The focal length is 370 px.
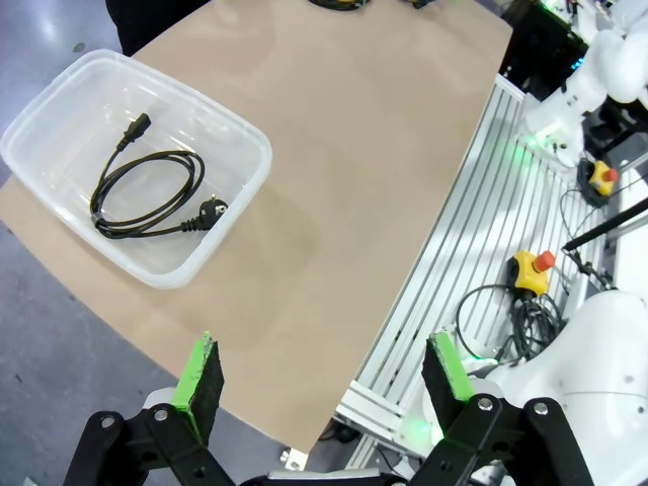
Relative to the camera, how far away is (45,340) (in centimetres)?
110.2

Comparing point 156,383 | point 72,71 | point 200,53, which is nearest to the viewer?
point 72,71

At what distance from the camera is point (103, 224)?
40.5 cm

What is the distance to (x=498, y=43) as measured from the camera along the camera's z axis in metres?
0.798

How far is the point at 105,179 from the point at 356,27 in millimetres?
576

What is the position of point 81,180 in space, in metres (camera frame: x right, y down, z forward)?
(-0.347, -0.100, 0.442)

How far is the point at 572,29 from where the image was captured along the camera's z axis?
1224mm

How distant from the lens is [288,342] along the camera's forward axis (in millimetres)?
449

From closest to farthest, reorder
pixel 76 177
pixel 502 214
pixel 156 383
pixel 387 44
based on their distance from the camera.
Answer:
pixel 76 177, pixel 387 44, pixel 502 214, pixel 156 383

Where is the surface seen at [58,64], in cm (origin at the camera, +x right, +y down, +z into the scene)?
(-146.8, -103.4, 146.2)

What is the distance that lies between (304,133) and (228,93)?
0.144 m

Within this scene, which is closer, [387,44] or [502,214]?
[387,44]

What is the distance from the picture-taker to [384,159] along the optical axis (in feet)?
1.873

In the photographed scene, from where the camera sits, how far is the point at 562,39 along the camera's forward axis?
131.2cm

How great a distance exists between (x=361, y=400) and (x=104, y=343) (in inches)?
41.44

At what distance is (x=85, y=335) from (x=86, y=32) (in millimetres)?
1732

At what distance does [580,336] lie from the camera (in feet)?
1.085

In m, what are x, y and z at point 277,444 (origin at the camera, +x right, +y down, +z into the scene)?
(-0.157, 0.689, 1.168)

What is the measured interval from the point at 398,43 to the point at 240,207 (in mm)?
559

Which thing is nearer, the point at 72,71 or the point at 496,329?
the point at 72,71

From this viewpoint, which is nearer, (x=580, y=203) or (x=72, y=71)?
(x=72, y=71)

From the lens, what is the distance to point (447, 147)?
61.4 cm

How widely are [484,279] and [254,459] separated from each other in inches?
38.55
